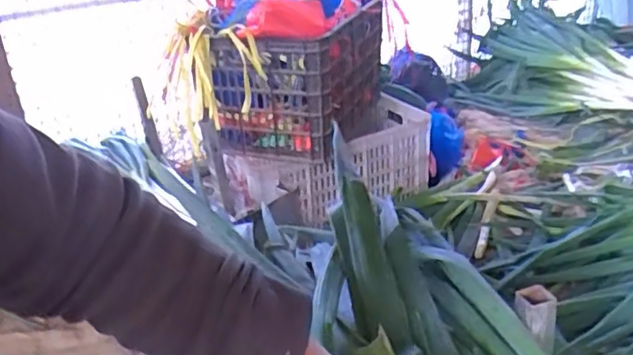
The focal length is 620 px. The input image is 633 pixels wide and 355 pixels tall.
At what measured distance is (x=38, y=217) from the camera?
29.7cm

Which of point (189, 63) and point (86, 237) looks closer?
point (86, 237)

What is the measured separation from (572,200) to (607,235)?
0.683 ft

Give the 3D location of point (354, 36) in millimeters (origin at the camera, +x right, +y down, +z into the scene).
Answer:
(89, -332, 1476)

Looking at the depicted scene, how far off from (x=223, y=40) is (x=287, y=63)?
14.5cm

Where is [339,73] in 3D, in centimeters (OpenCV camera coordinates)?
(5.1, -23.5, 140.7)

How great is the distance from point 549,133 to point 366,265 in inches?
72.98

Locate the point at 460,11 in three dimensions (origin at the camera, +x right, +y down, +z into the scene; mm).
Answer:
(577, -670, 2534)

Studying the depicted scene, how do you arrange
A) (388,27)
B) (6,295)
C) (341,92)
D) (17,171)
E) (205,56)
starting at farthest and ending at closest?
(388,27), (341,92), (205,56), (6,295), (17,171)

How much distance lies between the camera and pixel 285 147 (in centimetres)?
138.8

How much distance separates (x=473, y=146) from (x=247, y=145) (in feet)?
2.601

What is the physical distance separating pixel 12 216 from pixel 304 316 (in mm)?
166

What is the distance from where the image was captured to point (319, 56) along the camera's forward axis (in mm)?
1269

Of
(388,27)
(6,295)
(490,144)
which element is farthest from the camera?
(490,144)

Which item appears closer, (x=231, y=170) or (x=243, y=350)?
(x=243, y=350)

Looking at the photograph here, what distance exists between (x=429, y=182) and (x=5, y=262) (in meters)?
1.433

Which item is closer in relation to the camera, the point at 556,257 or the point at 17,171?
the point at 17,171

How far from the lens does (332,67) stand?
137.9 centimetres

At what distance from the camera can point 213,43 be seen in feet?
4.407

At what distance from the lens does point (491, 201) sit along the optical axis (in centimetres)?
159.5

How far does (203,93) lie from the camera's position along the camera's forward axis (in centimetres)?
133.4

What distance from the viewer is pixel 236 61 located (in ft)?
4.308

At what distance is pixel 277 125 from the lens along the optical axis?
1361 millimetres
